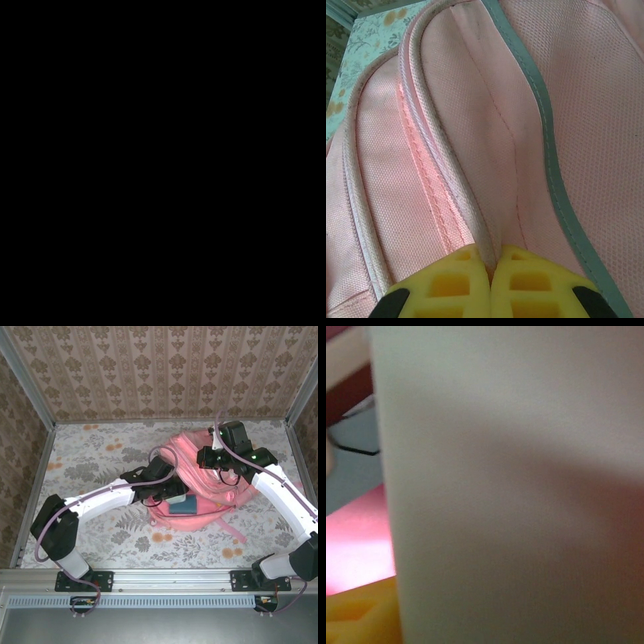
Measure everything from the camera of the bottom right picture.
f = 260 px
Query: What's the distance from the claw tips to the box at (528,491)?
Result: 0.050 metres.
